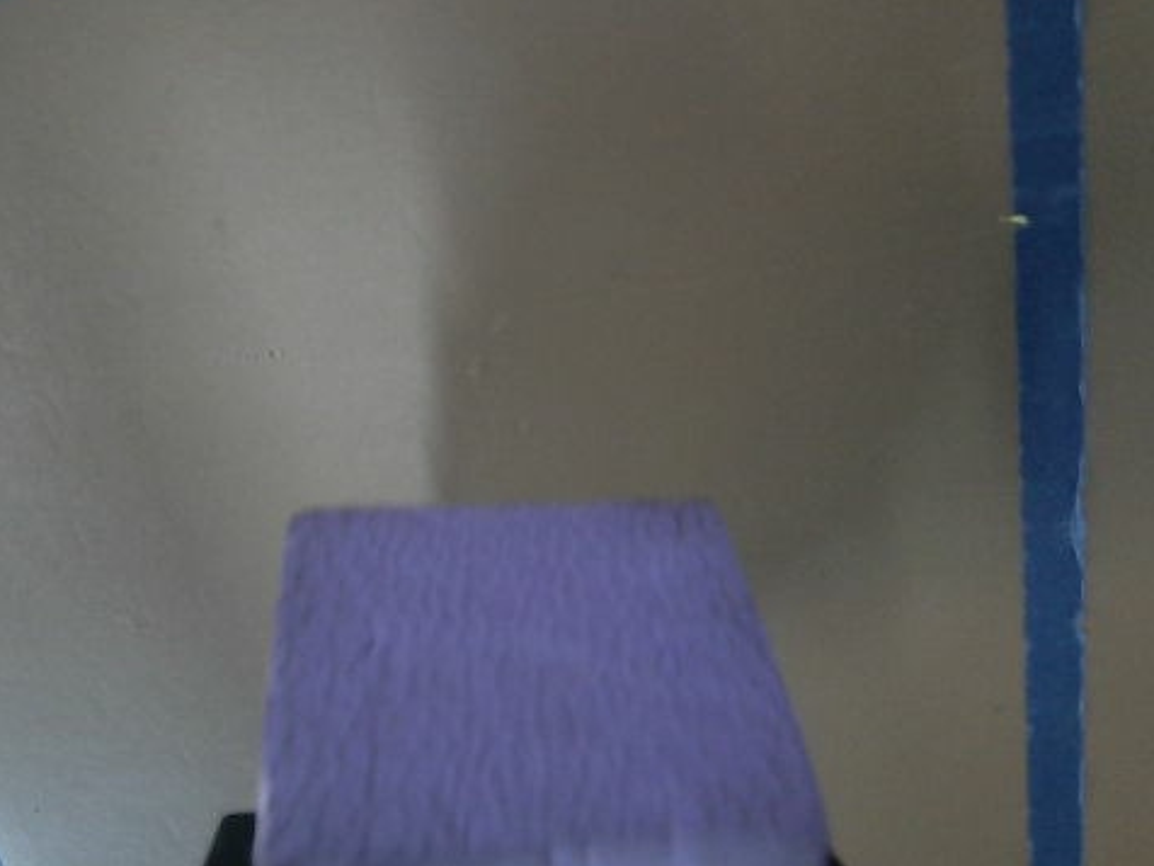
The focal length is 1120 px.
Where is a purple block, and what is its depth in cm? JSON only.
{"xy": [544, 806], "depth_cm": 12.3}
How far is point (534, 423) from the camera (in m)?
0.198
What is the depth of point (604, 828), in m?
0.121
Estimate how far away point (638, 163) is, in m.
0.175
